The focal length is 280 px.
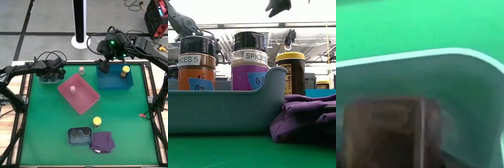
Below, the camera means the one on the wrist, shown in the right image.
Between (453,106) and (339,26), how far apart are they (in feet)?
0.295

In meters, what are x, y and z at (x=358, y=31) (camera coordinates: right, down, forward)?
(-0.040, -0.035, 0.181)

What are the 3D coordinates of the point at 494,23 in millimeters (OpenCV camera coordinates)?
(43, -36, 186)

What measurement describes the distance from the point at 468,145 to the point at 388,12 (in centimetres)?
9.7

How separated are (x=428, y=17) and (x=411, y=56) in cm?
7.6

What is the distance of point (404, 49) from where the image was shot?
18.1 centimetres

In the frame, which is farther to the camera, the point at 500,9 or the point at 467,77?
the point at 500,9

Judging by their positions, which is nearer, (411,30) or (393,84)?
(393,84)

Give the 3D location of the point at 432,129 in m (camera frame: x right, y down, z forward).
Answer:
(0.003, 0.014, 0.087)

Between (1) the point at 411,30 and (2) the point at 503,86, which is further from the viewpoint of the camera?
(1) the point at 411,30

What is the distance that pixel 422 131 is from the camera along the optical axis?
8.5cm

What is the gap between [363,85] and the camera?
134 millimetres

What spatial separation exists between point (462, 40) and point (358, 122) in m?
0.115

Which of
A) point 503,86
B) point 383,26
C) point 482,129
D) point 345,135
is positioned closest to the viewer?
point 345,135

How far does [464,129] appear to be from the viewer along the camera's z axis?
0.169 metres

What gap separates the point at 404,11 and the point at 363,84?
2.81 inches

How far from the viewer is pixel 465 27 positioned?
185mm

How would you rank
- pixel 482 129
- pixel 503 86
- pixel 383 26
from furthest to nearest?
pixel 383 26 > pixel 482 129 > pixel 503 86

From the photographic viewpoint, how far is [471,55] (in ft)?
0.386

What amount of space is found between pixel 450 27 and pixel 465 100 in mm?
54

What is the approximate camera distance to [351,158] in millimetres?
82

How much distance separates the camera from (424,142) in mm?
85

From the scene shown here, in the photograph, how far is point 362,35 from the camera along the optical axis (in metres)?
0.181
